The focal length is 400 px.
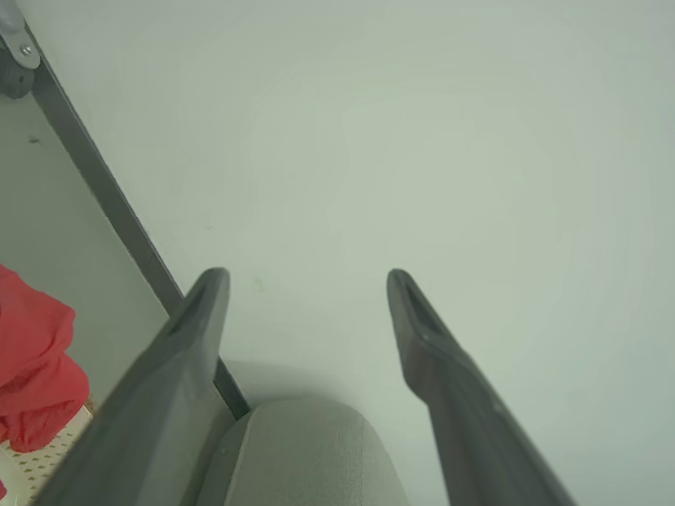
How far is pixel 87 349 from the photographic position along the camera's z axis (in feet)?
1.849

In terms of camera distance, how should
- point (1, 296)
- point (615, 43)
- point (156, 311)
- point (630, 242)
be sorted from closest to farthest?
point (1, 296) → point (615, 43) → point (630, 242) → point (156, 311)

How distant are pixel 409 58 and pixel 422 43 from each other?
0.075 ft

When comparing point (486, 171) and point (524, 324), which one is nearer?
point (486, 171)

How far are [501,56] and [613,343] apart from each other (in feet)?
1.717

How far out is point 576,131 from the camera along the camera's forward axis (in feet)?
1.843

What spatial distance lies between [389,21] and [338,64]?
0.266 ft

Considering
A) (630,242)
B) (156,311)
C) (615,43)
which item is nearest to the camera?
(615,43)

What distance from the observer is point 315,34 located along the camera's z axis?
527 mm

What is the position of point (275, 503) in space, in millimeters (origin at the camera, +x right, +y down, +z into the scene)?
(-98, 404, 605)

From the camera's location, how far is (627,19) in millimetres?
498

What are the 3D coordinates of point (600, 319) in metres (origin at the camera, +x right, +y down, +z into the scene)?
(0.445, 0.114, 0.691)

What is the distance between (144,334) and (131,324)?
0.031m

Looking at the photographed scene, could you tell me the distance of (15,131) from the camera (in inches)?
20.84

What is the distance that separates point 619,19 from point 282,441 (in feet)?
2.625

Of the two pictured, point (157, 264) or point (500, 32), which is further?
point (157, 264)

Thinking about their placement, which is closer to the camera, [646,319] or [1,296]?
[1,296]

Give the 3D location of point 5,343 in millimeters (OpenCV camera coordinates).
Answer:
(-294, 81, 316)

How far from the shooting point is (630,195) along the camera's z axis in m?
0.593

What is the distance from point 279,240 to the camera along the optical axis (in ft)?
2.182

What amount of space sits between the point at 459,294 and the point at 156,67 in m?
0.594

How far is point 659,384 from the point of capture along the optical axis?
73.9cm

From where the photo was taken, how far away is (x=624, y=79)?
527 millimetres
